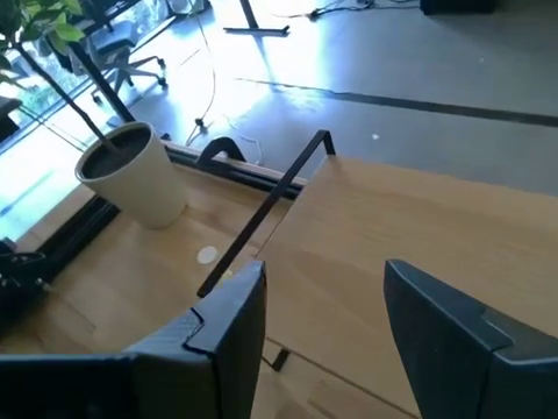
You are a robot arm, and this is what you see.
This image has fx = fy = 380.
the shelf board at pixel (474,246) depth (cm): 28.8
the point at (114,303) camera distance (cm): 56.7
the point at (544,276) z distance from camera (cm): 25.7
camera range gap the point at (507,114) over the point at (242,238) (cm): 135.9
less depth (the point at (158,295) vs the point at (413,98)): point at (158,295)
the point at (401,37) depth estimate (cm): 241.1
